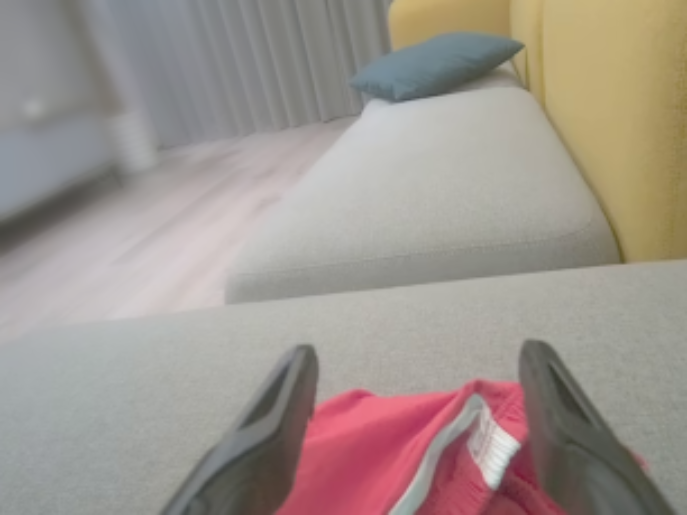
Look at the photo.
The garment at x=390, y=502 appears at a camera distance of 0.18 m.
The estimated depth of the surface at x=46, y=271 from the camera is 2.11 m.
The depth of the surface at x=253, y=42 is 3.82 m.
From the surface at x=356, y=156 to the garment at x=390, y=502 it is 0.95 m.
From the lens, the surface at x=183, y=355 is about 0.47 m away.
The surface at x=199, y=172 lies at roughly 3.21 m from the camera.
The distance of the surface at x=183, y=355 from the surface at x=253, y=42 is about 3.74 m.
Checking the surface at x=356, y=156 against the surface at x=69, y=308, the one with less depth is the surface at x=356, y=156.
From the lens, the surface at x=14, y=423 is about 0.44 m away.
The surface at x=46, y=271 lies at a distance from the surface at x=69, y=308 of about 0.53 m.
